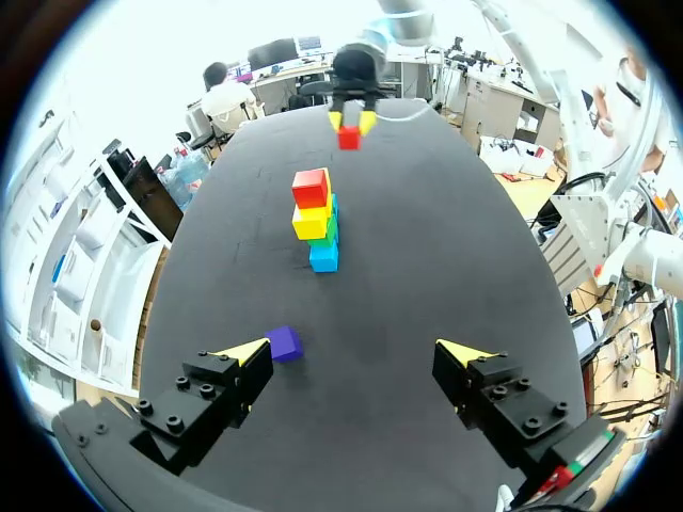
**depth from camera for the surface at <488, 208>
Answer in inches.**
13.1

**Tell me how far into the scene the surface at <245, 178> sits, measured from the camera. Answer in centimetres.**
43.7

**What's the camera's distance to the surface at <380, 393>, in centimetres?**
20.5

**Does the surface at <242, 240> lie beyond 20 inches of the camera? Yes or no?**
No.

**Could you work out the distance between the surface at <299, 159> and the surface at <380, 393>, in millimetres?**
462

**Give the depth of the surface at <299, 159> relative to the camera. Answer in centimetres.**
45.2

